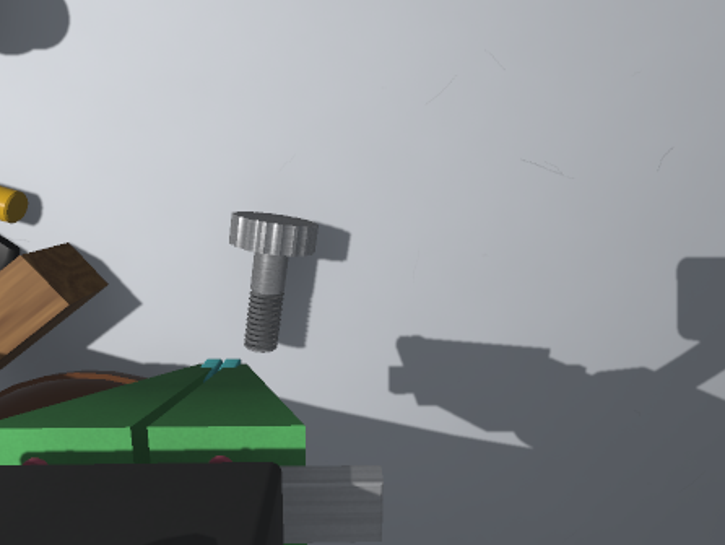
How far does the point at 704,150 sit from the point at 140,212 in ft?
1.16

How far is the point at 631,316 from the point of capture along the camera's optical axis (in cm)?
29.9

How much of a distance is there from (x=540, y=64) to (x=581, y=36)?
2.8cm

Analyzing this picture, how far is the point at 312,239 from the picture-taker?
236 mm

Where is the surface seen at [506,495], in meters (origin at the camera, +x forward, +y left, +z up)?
(0.323, -0.105, -0.164)

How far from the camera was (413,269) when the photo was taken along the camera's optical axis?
27.8 centimetres

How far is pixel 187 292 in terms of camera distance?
10.59 inches

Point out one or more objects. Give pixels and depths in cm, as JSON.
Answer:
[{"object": "bolt", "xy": [269, 267], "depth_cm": 23.6}, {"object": "block", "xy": [2, 319], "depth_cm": 22.2}]

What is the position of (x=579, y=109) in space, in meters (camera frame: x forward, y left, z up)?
(0.265, -0.132, 0.100)

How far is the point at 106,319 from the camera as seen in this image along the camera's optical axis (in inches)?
10.57

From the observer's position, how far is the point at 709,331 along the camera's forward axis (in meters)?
0.31

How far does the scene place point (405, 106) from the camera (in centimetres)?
25.6

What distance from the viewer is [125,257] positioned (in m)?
0.26
